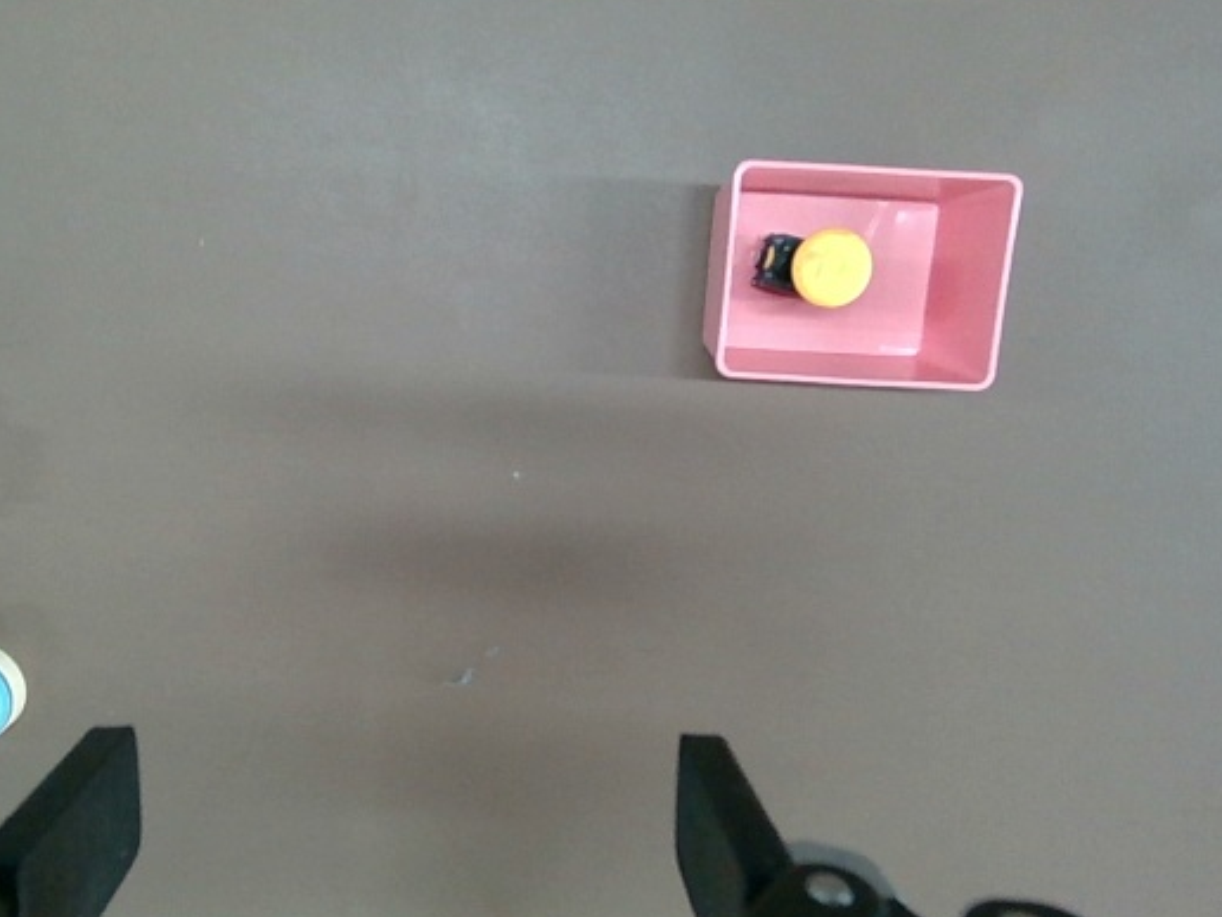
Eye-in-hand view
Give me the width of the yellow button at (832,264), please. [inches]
I'd say 1.6 inches.

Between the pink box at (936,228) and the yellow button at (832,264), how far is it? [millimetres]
The distance is about 119 millimetres.

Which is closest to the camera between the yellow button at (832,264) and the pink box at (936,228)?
That would be the yellow button.

